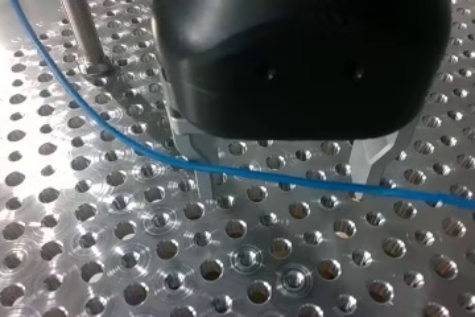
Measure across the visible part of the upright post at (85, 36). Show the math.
True span ≈ 1.1 cm
Edge pixels: (76, 39), (96, 33)
Span in the image = √((96 − 76)² + (39 − 33)²) = 21 px
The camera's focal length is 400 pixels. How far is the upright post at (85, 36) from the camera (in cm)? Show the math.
Distance = focal length × true span / span in the image = 400 × 1.1 / 21 = 21.0 cm
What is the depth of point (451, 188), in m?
0.180
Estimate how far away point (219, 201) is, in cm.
17.6
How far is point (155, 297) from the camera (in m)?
0.147
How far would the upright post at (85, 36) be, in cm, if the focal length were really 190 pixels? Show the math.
Distance = focal length × true span / span in the image = 190 × 1.1 / 21 = 10.0 cm
